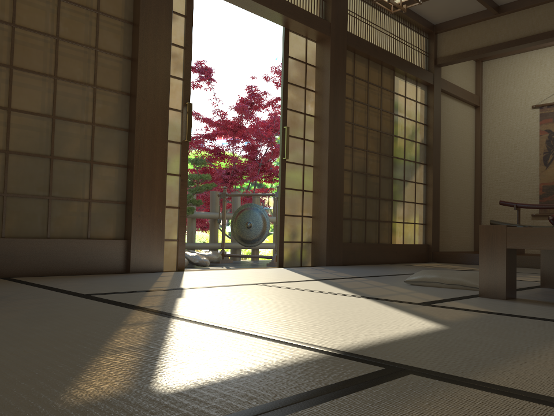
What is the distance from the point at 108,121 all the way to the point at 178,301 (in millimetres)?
1862

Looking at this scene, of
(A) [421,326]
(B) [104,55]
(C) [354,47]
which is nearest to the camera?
(A) [421,326]

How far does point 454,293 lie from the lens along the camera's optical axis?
2.60 metres

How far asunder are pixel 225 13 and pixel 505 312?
10950 mm

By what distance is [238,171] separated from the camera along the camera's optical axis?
860 cm

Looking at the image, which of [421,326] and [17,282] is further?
[17,282]

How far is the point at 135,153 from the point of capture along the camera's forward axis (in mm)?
3477

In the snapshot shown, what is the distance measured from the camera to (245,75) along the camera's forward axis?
11712 mm

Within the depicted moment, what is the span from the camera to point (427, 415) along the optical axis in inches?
30.7

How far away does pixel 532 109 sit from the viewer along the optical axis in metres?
6.94

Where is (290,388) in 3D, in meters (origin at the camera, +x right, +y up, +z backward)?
(0.02, -0.32, -0.90)

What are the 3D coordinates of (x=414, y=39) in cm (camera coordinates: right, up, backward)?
(169, 207, -629)

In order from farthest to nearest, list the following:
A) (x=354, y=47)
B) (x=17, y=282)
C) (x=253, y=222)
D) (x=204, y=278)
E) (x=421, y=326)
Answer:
(x=253, y=222) → (x=354, y=47) → (x=204, y=278) → (x=17, y=282) → (x=421, y=326)

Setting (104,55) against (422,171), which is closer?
(104,55)

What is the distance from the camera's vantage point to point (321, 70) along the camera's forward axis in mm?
5051

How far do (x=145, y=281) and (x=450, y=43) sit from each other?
204 inches

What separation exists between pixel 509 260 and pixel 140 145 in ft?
7.88

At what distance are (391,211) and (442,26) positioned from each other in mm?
2487

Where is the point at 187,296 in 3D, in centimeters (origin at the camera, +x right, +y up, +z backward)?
(-39, -38, -222)

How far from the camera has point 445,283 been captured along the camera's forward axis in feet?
9.50

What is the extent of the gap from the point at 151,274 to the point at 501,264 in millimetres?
2095

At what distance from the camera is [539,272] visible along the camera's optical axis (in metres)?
4.71
